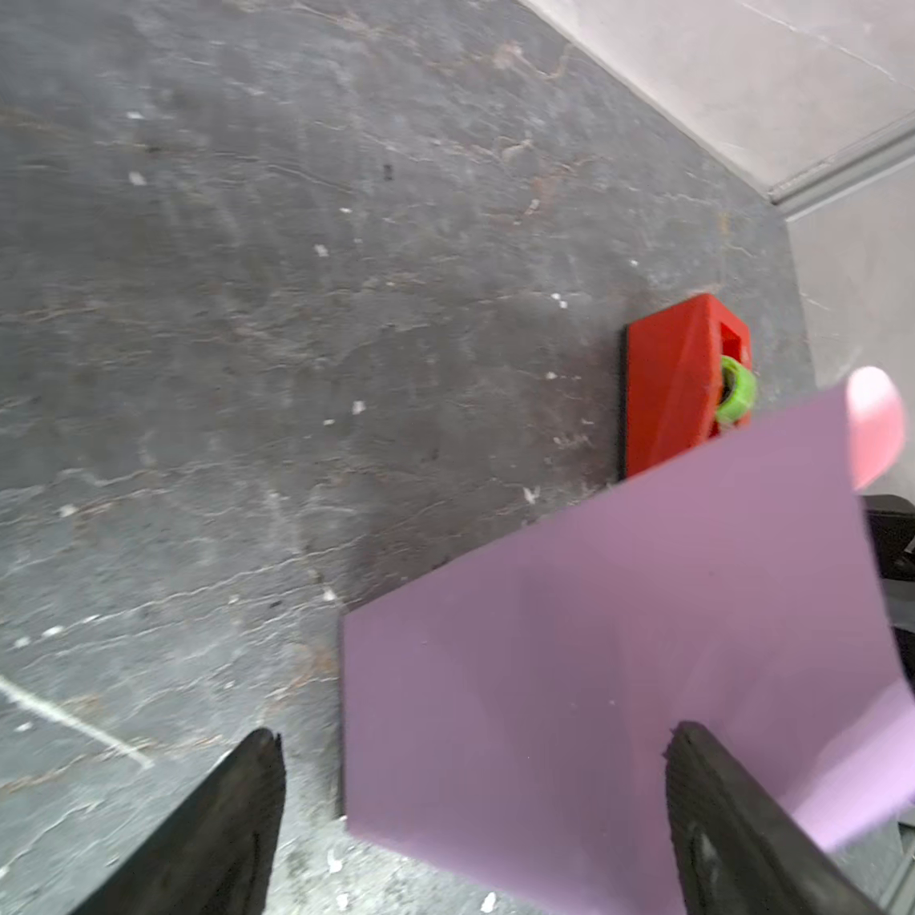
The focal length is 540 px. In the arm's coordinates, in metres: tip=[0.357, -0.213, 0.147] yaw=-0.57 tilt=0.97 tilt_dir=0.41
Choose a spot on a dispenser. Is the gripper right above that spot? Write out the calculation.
Dispenser: pixel (683, 391)
Where the gripper would land: (239, 698)
Offset right in the picture ≈ 0.238 m
Offset up in the picture ≈ 0.155 m
Picture right, in the arm's axes = (cos(yaw), sin(yaw)) = (cos(-0.57), sin(-0.57)) = (0.842, -0.540)
Picture up, in the arm's axes = (-sin(yaw), cos(yaw)) = (0.540, 0.842)
Move = offset right × picture right + offset up × picture up = 0.238 × (0.842, -0.540) + 0.155 × (0.540, 0.842) = (0.284, 0.002) m
Target = tip + move = (0.357, -0.213) + (0.284, 0.002) = (0.641, -0.211) m
Length of the move = √(0.284² + 0.002²) = 0.284 m
Lined up (within 0.02 m)? 0.284 ≥ 0.02, so no
